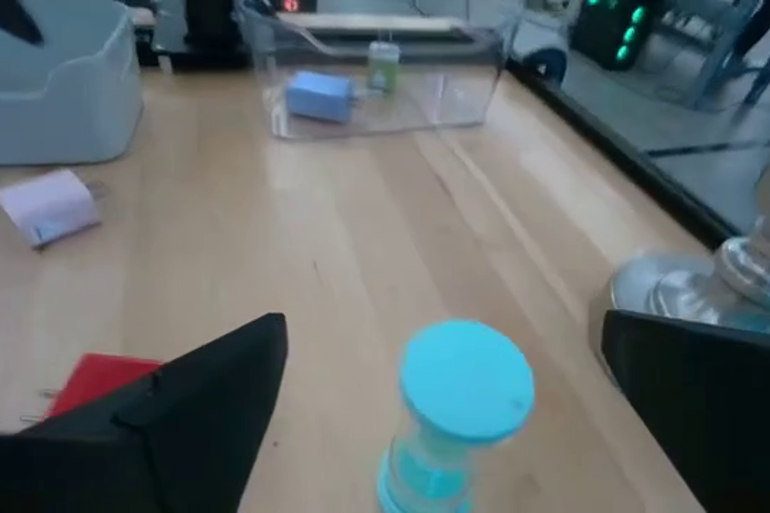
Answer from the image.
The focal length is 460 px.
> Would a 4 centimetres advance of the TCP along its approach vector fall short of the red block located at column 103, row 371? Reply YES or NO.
YES.
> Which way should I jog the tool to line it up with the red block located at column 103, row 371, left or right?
left
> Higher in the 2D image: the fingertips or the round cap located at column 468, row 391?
The fingertips.
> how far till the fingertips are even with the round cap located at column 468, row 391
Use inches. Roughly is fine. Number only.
1
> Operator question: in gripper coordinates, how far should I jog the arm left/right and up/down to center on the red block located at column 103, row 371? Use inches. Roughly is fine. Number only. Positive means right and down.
-6, 3
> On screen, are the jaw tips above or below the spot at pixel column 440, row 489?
Above.
